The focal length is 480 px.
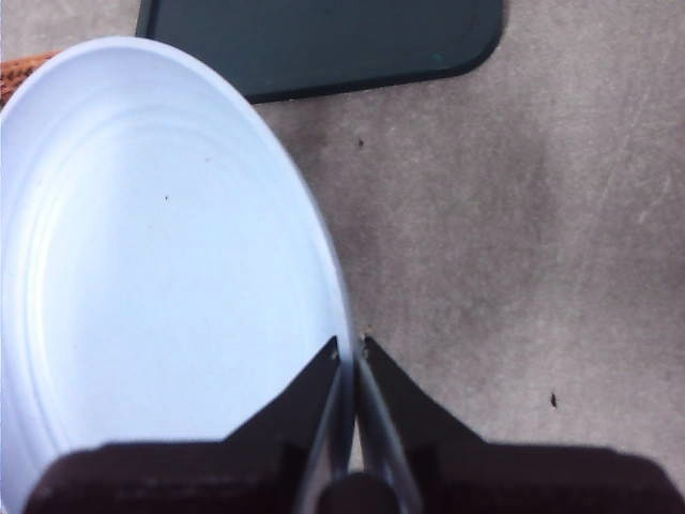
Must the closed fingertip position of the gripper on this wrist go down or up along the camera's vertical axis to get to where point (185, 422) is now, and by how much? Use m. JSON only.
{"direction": "down", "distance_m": 0.032}

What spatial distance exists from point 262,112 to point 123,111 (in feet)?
0.484

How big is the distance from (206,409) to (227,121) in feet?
0.334

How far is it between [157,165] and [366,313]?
0.432 feet

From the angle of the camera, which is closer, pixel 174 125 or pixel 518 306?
pixel 174 125

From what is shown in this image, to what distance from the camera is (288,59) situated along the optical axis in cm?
30.6

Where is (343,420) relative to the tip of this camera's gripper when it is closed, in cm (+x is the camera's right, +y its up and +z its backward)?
(-0.3, -1.0, 0.7)

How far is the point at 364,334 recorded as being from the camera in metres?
0.258

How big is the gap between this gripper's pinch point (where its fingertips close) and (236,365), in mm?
62

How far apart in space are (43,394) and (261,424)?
0.170 meters

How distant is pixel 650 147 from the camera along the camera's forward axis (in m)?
0.220

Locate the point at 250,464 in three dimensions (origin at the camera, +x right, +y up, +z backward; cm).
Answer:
(-1.1, -2.4, -5.5)

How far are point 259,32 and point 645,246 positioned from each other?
0.262 metres

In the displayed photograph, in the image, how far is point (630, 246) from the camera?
0.708 feet

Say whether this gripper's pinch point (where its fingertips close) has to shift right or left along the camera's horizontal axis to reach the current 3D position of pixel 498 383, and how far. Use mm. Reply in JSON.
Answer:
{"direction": "right", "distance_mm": 68}

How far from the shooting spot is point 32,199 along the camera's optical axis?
0.199 metres

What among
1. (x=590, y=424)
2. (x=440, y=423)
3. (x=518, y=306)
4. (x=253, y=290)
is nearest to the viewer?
(x=440, y=423)

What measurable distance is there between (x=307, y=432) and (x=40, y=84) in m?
0.162

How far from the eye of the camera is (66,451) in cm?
20.0

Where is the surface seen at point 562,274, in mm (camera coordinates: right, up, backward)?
(98, -9, -225)

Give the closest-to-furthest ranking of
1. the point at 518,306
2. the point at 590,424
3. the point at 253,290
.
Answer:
the point at 253,290 < the point at 590,424 < the point at 518,306

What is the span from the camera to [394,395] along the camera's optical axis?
95mm

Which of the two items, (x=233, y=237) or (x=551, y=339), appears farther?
(x=551, y=339)

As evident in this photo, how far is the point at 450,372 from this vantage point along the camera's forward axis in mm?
236

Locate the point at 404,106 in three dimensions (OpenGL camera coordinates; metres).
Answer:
(0.030, 0.084, -0.274)

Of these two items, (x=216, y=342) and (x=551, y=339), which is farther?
(x=551, y=339)

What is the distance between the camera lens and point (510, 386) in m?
0.225
